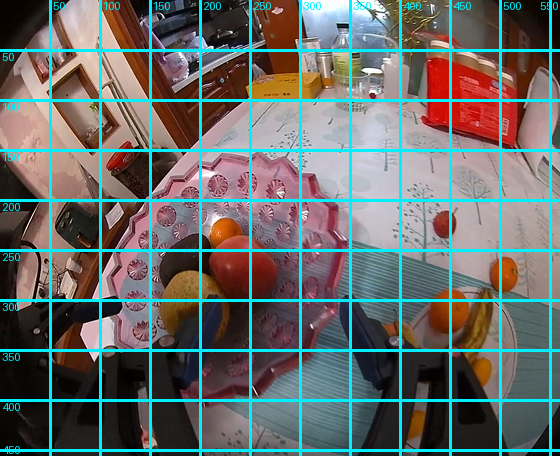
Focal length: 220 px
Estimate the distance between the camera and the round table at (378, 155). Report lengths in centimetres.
30.1 cm
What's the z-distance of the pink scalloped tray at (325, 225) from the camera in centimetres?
18.2 cm
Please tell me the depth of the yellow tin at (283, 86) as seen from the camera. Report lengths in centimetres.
42.3 cm
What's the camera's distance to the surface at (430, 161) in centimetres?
27.6 cm
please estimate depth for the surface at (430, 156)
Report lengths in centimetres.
28.0 cm
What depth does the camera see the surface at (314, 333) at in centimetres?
13.8 cm
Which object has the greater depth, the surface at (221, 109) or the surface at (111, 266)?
the surface at (221, 109)
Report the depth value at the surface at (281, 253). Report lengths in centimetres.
22.9 cm
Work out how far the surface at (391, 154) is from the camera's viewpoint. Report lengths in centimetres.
29.6 cm
